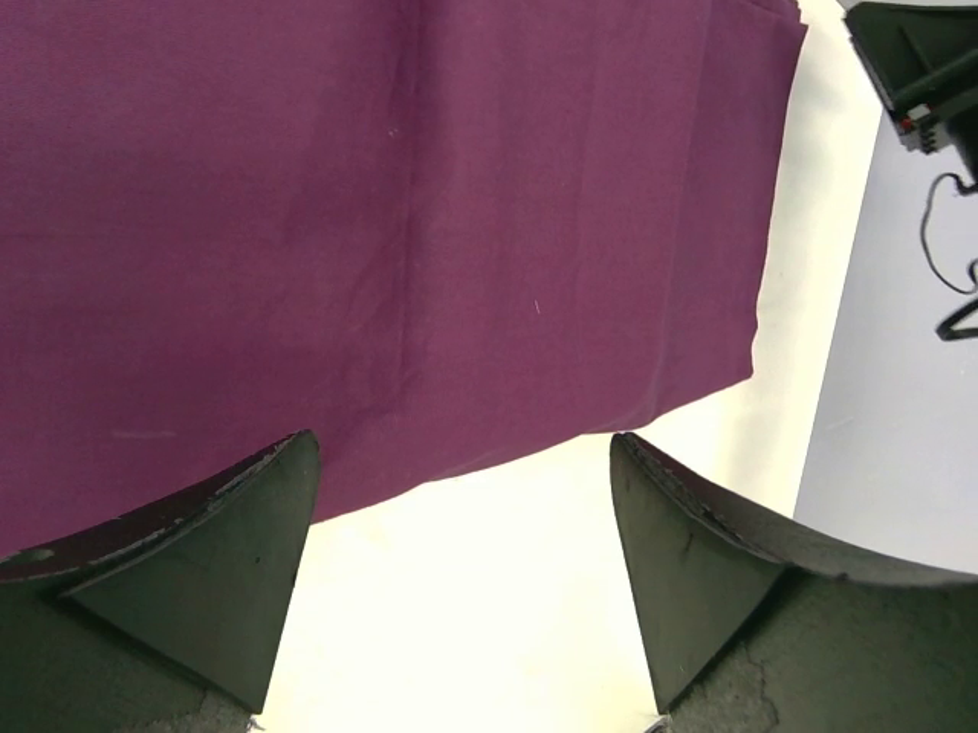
Moving straight along its axis, the tool tip reaches the level of the cloth at x=453, y=237 after 4.6 inches.
The off-center distance of the cloth at x=453, y=237 from the gripper centerline is 0.4 inches to the left.
